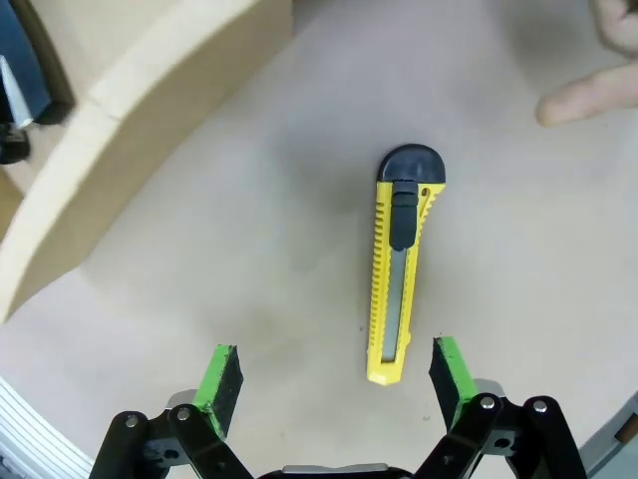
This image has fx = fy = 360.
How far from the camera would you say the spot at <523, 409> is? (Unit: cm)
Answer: 8.5 cm
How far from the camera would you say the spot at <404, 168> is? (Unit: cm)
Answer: 17.8 cm
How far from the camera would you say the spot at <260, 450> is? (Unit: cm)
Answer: 23.9 cm
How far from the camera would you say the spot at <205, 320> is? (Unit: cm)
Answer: 20.7 cm
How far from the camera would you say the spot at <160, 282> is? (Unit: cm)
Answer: 19.9 cm
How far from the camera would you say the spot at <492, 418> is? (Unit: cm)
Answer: 8.3 cm
